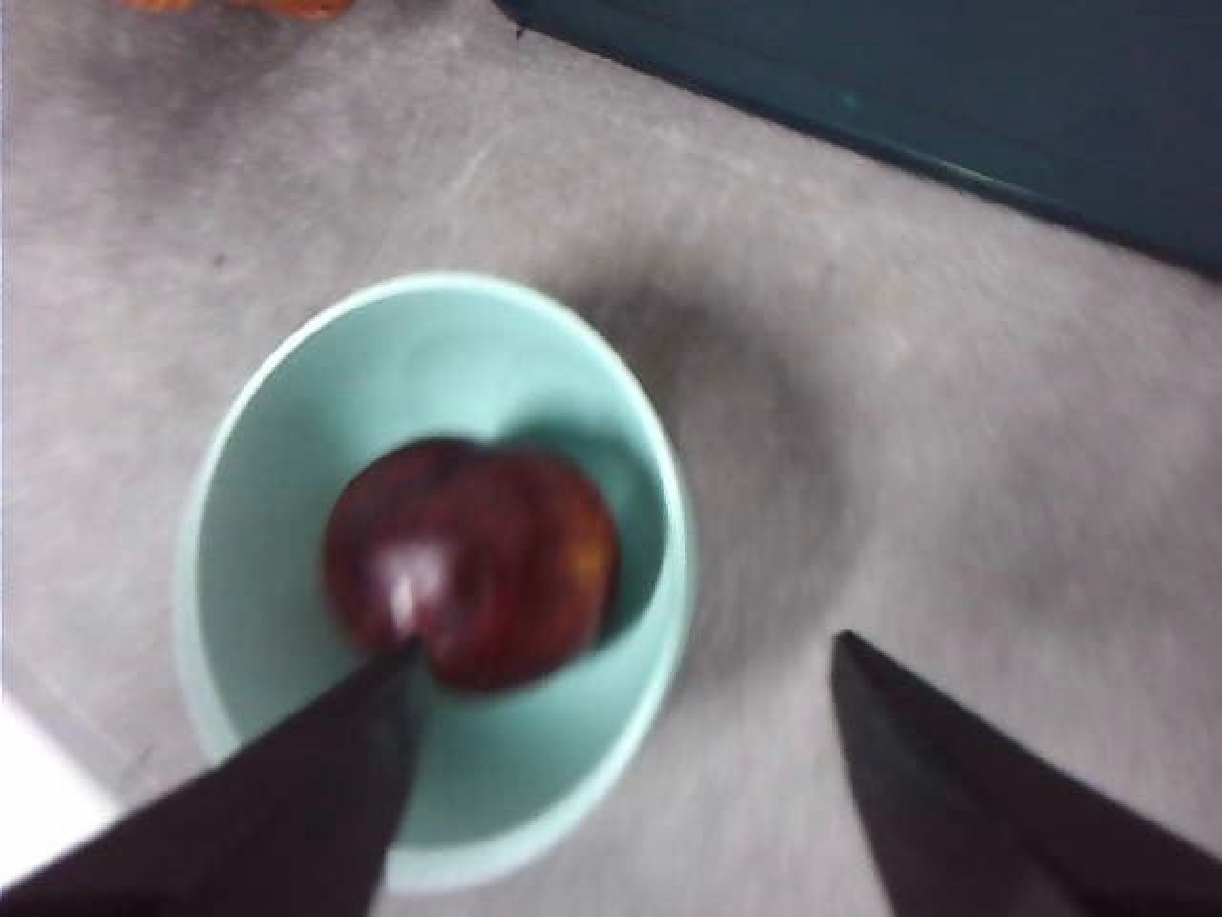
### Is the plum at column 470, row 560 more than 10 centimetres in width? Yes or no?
no

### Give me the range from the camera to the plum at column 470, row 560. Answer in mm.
172 millimetres

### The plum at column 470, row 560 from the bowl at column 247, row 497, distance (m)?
0.065 metres

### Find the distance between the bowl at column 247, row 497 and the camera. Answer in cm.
20.1 centimetres

